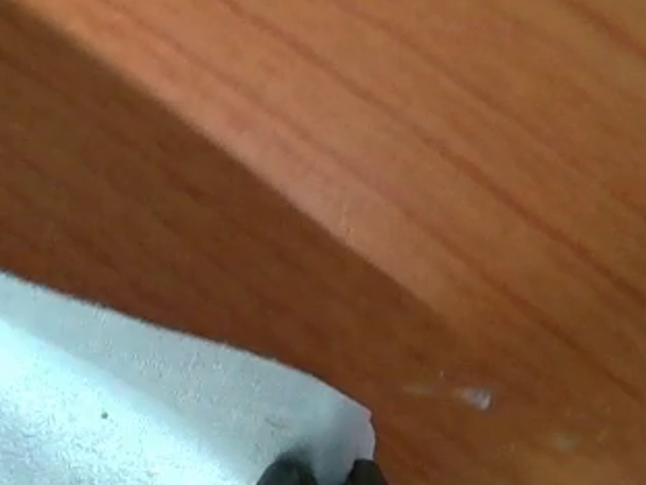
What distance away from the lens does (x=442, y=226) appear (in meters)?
0.090

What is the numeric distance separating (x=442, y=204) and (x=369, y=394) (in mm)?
25

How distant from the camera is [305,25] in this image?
8.8 centimetres

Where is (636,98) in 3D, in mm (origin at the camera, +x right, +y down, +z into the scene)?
(32, -15, 82)

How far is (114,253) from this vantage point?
0.102 metres

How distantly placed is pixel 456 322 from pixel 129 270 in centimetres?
4.1

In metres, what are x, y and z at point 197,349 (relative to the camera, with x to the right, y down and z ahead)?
(-0.016, 0.013, 0.102)

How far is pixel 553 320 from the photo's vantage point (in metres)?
0.090

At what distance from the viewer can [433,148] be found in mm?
88

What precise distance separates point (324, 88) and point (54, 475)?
0.065 metres

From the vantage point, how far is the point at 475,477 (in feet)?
0.320

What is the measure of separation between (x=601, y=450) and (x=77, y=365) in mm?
65

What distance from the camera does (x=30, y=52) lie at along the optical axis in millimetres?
97

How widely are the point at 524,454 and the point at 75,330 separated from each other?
58 millimetres

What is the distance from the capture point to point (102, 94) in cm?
9.6

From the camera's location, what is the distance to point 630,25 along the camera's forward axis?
0.262 feet

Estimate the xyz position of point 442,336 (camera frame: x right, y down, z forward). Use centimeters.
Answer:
(1.4, 1.1, 9.4)

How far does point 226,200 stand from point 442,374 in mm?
32
